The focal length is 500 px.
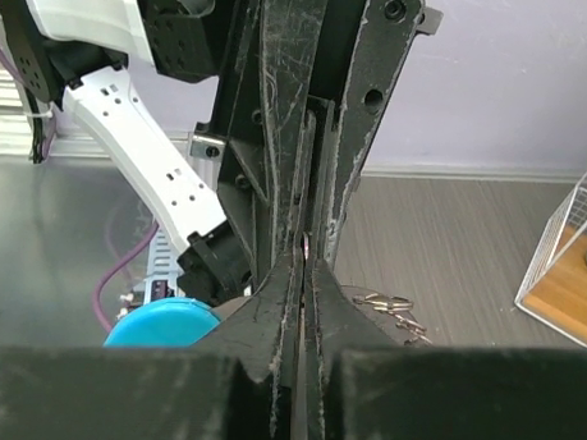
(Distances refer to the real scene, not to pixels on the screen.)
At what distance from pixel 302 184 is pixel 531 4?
0.655m

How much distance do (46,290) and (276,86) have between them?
0.522 metres

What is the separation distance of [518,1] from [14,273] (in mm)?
735

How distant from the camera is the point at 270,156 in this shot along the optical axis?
17.0 centimetres

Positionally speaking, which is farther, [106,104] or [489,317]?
[489,317]

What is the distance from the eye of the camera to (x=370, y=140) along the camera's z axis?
7.17 inches

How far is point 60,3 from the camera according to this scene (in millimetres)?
401

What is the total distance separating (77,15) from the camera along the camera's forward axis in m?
0.397

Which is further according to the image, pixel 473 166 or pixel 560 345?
pixel 473 166

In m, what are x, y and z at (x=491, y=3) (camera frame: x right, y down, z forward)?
(0.270, -0.295, 0.661)

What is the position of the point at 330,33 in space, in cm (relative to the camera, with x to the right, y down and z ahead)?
(1.3, -6.7, 17.7)

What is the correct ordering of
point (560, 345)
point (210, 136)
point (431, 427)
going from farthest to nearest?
point (560, 345)
point (210, 136)
point (431, 427)

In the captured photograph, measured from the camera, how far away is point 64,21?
1.351 ft

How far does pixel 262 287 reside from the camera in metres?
0.115

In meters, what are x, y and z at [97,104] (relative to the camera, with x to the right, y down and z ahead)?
(-0.186, -0.111, 0.480)

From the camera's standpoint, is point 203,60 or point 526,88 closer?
point 203,60

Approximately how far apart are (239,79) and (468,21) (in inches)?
23.17

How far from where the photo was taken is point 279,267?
130 millimetres

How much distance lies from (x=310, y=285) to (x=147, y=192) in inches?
16.18

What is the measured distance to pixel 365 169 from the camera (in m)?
0.820

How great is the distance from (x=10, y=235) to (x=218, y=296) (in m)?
0.318

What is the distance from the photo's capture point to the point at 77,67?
474mm

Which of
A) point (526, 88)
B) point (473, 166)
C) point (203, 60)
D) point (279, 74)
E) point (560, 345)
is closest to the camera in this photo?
point (279, 74)
